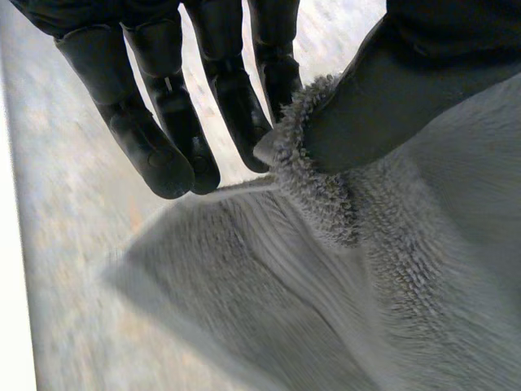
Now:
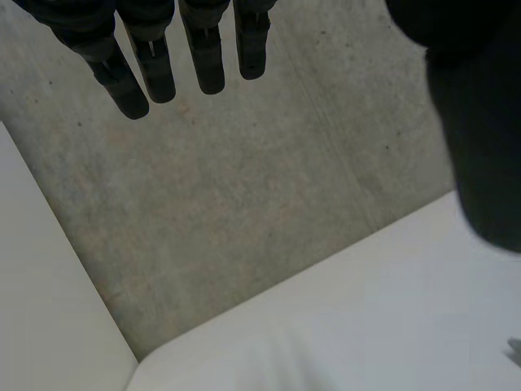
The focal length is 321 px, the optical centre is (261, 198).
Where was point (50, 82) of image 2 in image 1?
[85, 258]
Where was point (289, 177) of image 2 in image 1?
out of view
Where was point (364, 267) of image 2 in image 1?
out of view
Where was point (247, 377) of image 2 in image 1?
out of view
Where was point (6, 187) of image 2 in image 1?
out of view
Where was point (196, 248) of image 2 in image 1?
out of view
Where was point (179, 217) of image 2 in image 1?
out of view
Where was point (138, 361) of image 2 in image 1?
out of view
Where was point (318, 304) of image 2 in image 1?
out of view
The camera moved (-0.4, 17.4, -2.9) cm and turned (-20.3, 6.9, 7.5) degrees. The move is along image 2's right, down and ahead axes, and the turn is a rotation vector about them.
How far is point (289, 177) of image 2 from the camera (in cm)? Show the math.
Same point in image 1: out of view, so can't triangulate
Depth ≈ 66.4 cm
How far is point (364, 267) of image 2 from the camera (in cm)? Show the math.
Same point in image 1: out of view, so can't triangulate
Depth ≈ 55.4 cm
